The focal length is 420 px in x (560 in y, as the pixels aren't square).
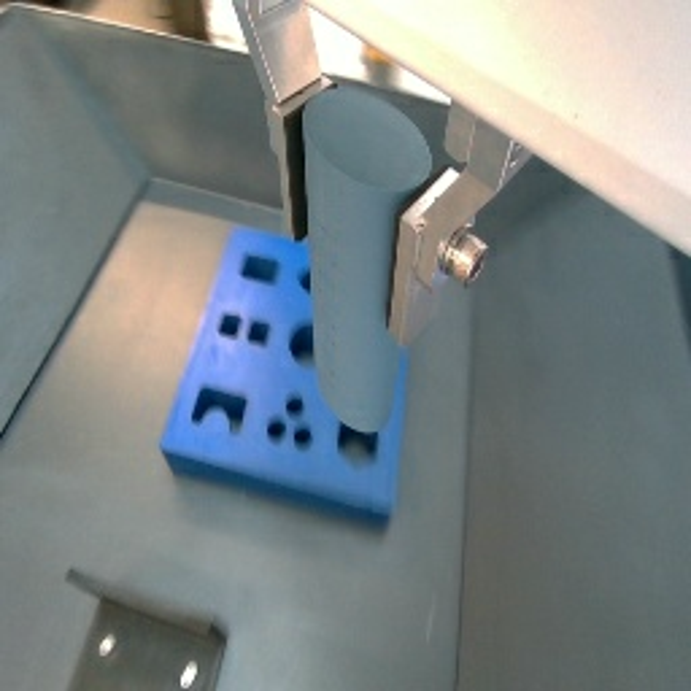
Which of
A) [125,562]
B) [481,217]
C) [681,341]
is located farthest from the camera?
[481,217]

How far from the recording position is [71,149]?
54.3 centimetres

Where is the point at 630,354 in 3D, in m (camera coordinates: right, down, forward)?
(0.266, 0.006, 0.379)

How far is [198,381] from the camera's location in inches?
16.95

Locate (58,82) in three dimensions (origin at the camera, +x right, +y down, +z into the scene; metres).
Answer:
(-0.366, -0.259, 0.546)

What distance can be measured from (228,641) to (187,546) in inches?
3.08

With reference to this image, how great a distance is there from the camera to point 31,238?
1.612ft

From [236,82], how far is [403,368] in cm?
34.2

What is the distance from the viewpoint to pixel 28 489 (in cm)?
42.3

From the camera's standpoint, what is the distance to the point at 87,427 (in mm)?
454

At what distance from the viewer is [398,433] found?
0.42 m

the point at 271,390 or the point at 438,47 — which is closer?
the point at 438,47

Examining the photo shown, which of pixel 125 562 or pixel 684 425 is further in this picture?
pixel 125 562

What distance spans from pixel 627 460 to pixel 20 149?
0.69 meters

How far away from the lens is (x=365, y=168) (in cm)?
11.0

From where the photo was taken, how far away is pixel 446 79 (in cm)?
7.7

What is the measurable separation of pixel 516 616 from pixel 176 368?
0.40m

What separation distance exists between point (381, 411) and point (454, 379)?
35.3 cm

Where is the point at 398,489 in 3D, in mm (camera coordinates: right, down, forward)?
(64, 115, 447)

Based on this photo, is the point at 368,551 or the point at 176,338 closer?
the point at 368,551

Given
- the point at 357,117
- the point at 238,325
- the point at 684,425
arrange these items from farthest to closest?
the point at 238,325
the point at 684,425
the point at 357,117

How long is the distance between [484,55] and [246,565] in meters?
0.41

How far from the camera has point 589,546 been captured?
0.34 metres
